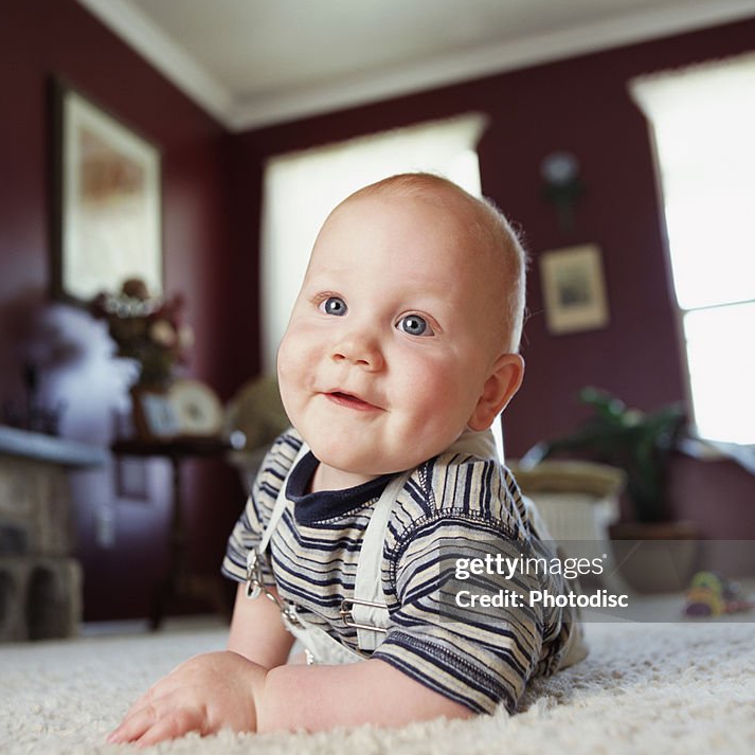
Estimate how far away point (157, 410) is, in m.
3.36
